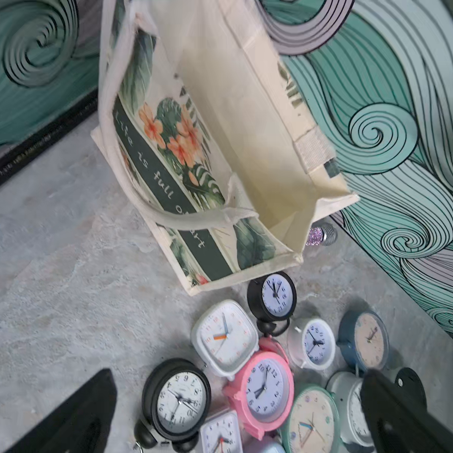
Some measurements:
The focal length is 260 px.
Question for the scene: gripper goes 0.078 metres ahead in its facing direction — is the pale twin-bell alarm clock at pixel 310,432 still beyond it? Answer in JSON. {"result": true}
What lateral correction lines the TCP up with the pale twin-bell alarm clock at pixel 310,432? Measure in metres. Answer in JSON. Count right as positive. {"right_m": 0.122}
Based on the hand-eye camera, up or down to aim at the pale twin-bell alarm clock at pixel 310,432? Answer in JSON. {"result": "down"}
